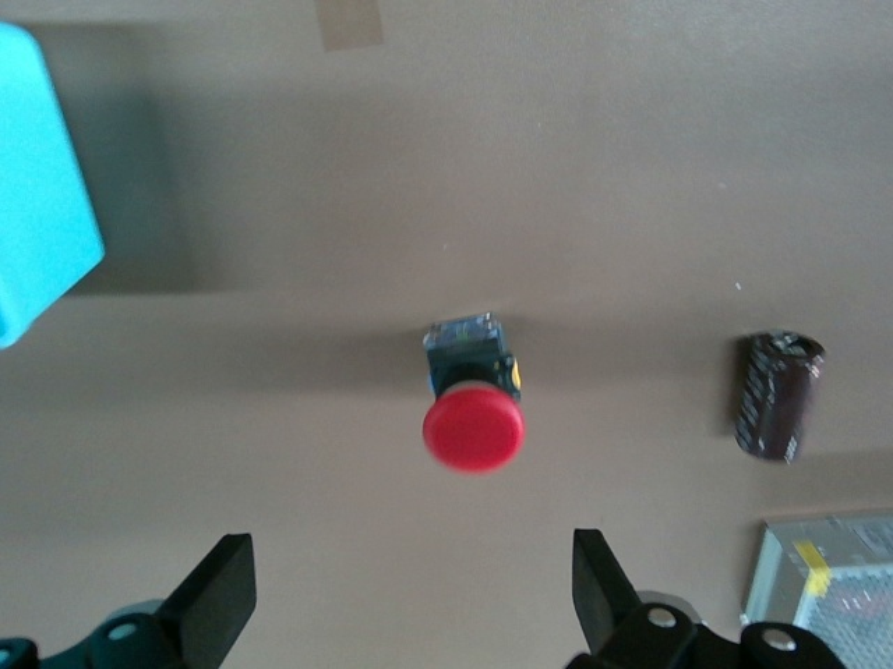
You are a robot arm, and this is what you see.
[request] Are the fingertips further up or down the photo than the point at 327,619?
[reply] In the photo, the fingertips appear further up.
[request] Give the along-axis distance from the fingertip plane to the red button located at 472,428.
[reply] Estimated 40 millimeters.
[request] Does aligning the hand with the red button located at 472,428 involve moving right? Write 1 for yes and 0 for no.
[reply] 1
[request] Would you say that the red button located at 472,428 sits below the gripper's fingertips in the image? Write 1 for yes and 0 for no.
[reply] 0.
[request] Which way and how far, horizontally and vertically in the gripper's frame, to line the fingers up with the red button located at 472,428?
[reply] Move 18 millimeters to the right and 26 millimeters up.
